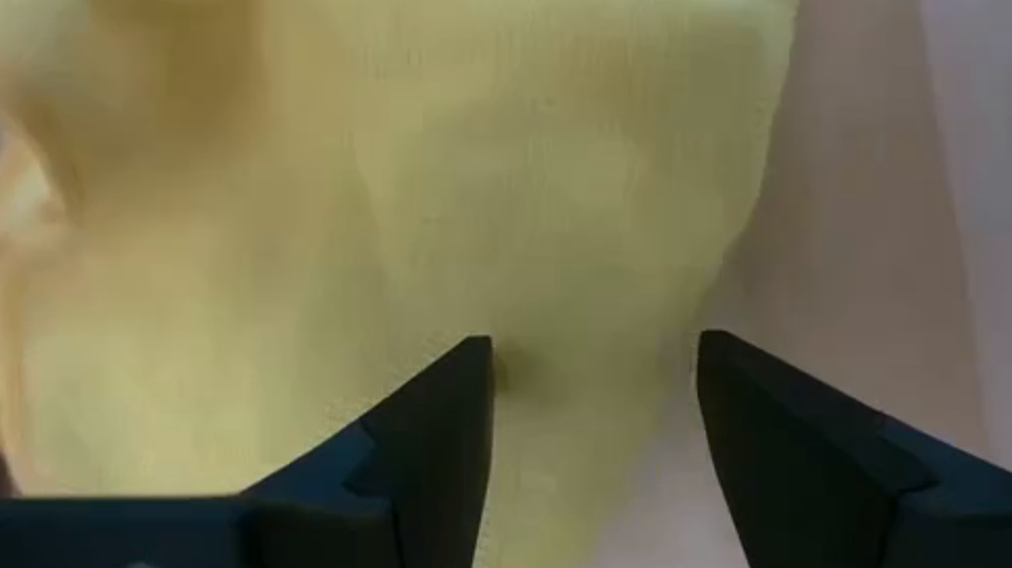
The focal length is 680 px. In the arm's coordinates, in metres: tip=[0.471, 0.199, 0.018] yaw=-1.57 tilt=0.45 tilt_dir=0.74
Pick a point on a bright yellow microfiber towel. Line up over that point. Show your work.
Bright yellow microfiber towel: at (377, 90)
Going straight down, the gripper lands at: (597, 359)
Gap right in the picture ≈ -0.034 m
Gap up in the picture ≈ 0.045 m
Picture right, in the arm's axes = (cos(yaw), sin(yaw)) = (cos(-1.57), sin(-1.57)) = (0.001, -1.000)
Picture up, in the arm's axes = (-sin(yaw), cos(yaw)) = (1.000, 0.001)
Move = gap right * picture right + gap up * picture up = -0.034 * (0.001, -1.000) + 0.045 * (1.000, 0.001) = (0.045, 0.034) m
Target = tip + move = (0.471, 0.199) + (0.045, 0.034) = (0.516, 0.233) m
Distance to move = sqrt(0.045^2 + 0.034^2) = 0.056 m
Lined up to begin with (within 0.02 m)? 0.056 >= 0.02, so no
